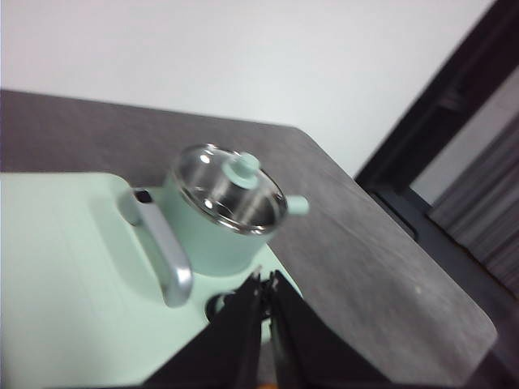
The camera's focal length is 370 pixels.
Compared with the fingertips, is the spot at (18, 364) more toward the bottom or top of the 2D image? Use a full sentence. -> The spot at (18, 364) is closer to the bottom edge than the fingertips.
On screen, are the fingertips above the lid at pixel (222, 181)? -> No.
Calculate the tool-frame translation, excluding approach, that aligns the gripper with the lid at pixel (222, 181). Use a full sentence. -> The sideways and vertical offset from the gripper's axis to the lid at pixel (222, 181) is 0.056 meters to the left and 0.077 meters down.
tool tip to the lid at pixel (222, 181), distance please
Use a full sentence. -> Measured from the fingertips, the lid at pixel (222, 181) is 0.352 meters away.
